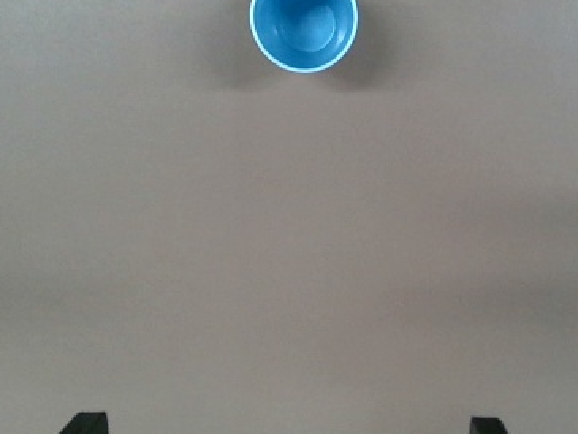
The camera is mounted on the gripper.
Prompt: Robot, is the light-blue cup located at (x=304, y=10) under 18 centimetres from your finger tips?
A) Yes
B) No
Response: B) No

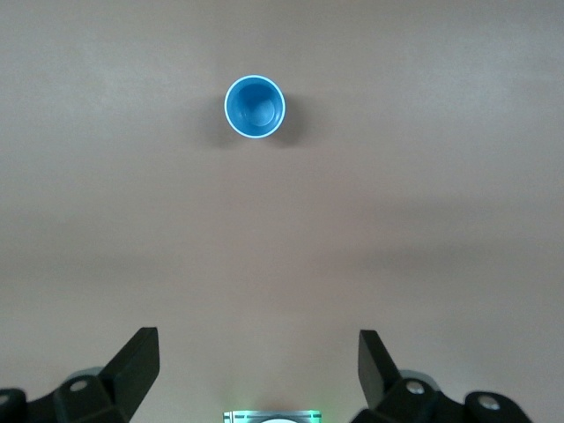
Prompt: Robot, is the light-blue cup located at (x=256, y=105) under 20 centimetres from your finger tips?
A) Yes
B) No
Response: B) No

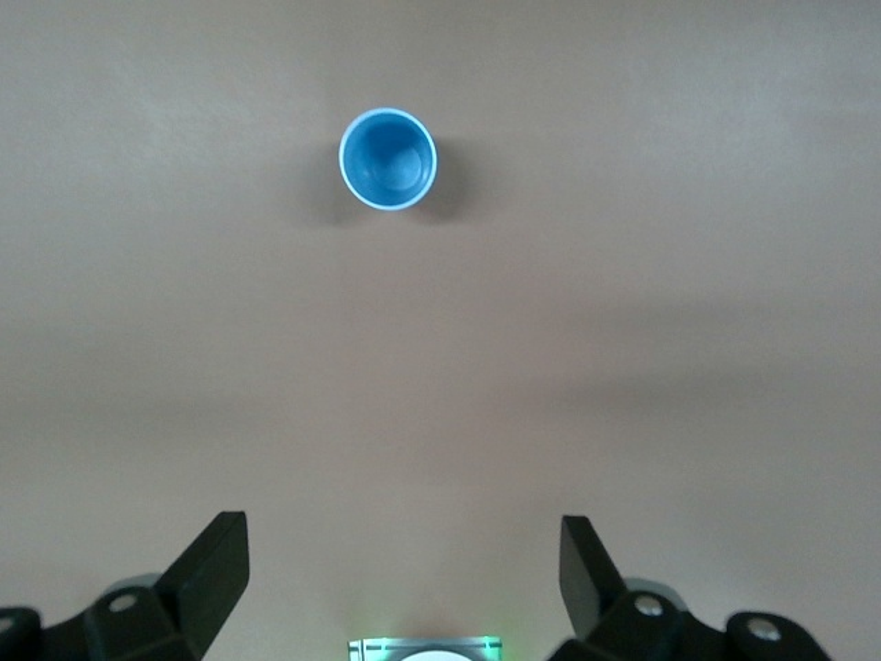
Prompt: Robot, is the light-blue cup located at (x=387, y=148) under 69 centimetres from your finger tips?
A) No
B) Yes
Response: B) Yes

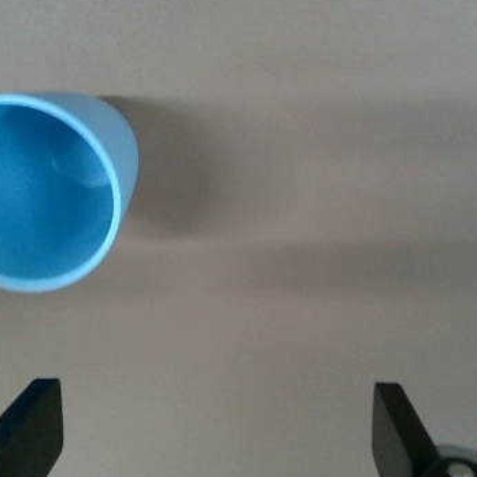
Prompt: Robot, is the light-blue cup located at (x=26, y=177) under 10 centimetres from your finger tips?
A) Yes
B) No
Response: B) No

